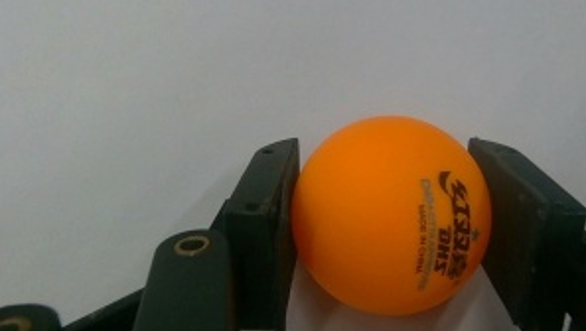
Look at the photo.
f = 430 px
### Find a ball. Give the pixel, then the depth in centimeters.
column 391, row 215, 6.2 cm

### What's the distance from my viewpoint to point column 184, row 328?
5.4 cm

